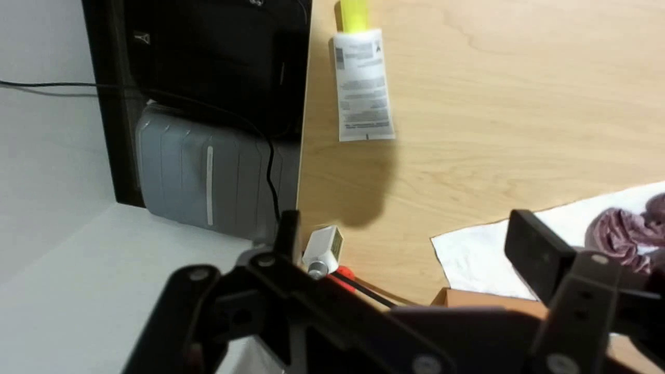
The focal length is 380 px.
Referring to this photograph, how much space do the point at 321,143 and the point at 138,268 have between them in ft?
2.870

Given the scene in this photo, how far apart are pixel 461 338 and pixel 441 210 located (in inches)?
12.35

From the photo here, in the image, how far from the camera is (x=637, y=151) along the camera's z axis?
1.105 ft

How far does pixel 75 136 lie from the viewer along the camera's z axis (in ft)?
3.505

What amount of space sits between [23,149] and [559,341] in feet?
3.776

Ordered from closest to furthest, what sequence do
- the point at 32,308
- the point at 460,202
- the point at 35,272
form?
the point at 460,202 < the point at 32,308 < the point at 35,272

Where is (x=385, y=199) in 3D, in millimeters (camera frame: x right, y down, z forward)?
(53, 12, 394)

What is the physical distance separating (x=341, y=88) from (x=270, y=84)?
1.986ft

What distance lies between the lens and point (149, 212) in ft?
3.811

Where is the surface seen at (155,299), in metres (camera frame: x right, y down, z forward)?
(-0.445, 0.277, 0.946)

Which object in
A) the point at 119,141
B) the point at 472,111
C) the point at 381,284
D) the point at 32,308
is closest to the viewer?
the point at 472,111

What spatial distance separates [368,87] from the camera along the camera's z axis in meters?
0.327

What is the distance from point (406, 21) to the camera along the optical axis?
0.319 meters

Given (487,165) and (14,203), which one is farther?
(14,203)

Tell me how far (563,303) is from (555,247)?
0.042m

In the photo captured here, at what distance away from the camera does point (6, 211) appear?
0.896 meters

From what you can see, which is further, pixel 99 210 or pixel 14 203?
pixel 99 210

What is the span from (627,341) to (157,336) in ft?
1.729

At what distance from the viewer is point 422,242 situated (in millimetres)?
410

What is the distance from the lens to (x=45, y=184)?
3.253 feet

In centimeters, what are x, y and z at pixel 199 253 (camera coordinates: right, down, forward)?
(-39.5, 19.1, 111.7)

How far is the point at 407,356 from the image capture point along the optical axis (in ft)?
0.234

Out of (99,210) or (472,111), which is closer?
(472,111)
